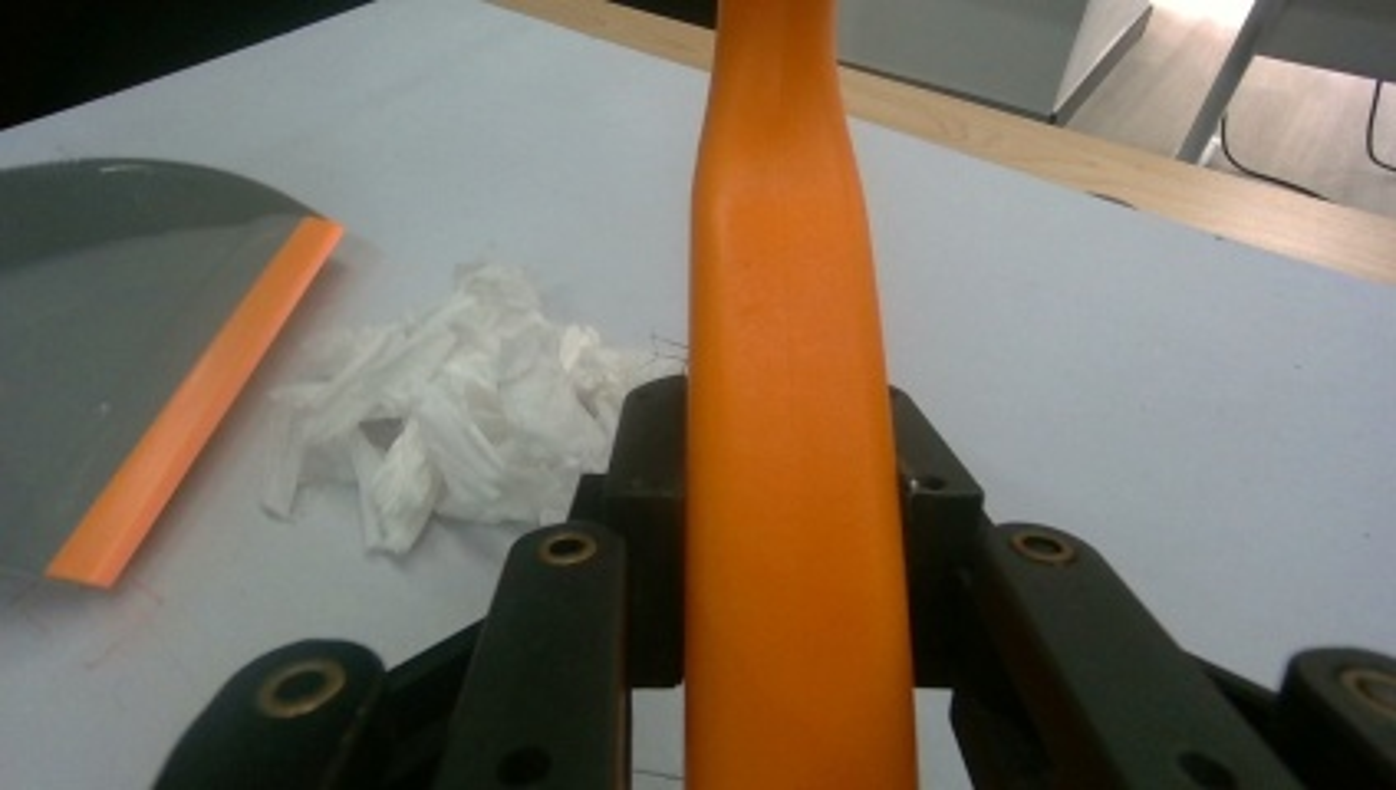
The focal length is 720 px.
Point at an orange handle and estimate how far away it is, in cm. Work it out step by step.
Location: (791, 409)
Edge pixels: (689, 395), (887, 395)
Span in the image = 887 − 689 = 198 px
Actual span ≈ 2.2 cm
Depth = focal length × actual span ÷ span in the image = 720 × 2.2 ÷ 198 = 8.0 cm
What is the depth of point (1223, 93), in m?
1.44
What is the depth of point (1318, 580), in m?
0.21
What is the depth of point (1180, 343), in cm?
27.8
